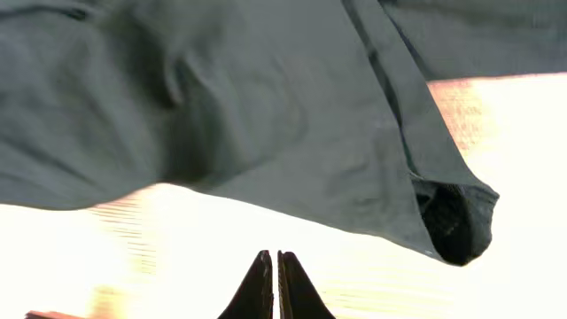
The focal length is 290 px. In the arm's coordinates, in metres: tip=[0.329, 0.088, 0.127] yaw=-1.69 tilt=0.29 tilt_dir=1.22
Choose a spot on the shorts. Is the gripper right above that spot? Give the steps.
Shorts: pixel (265, 115)
Going straight down, the gripper lands at: (332, 143)
Error right in the picture ≈ -0.053 m
Error up in the picture ≈ 0.018 m
Picture right, in the arm's axes = (cos(yaw), sin(yaw)) = (cos(-1.69), sin(-1.69)) = (-0.119, -0.993)
Picture up, in the arm's axes = (-sin(yaw), cos(yaw)) = (0.993, -0.119)
Move = error right × picture right + error up × picture up = -0.053 × (-0.119, -0.993) + 0.018 × (0.993, -0.119) = (0.024, 0.050) m
Goal = tip + move = (0.329, 0.088) + (0.024, 0.050) = (0.353, 0.138) m
Length of the move = √(0.024² + 0.050²) = 0.055 m
Lined up (within 0.02 m)? 0.055 ≥ 0.02, so no
